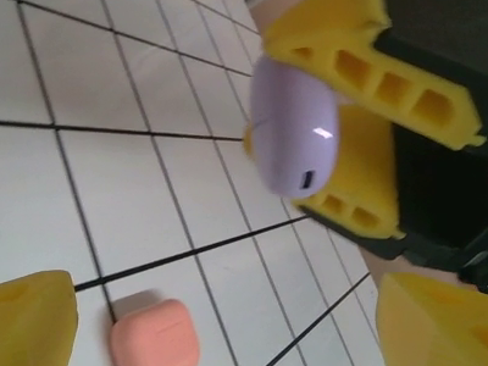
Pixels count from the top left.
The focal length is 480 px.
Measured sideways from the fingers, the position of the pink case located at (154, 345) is 38 millimetres left.
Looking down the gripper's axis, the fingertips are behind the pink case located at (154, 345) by 110 millimetres.
